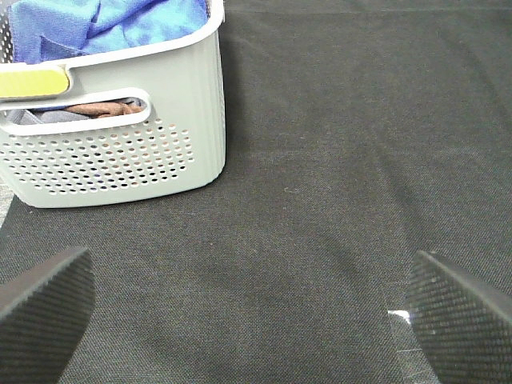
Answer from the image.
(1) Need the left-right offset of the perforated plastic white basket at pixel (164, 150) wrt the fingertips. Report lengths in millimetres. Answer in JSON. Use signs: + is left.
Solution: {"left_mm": 84}
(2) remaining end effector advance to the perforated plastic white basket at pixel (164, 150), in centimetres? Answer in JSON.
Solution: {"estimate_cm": 26.7}
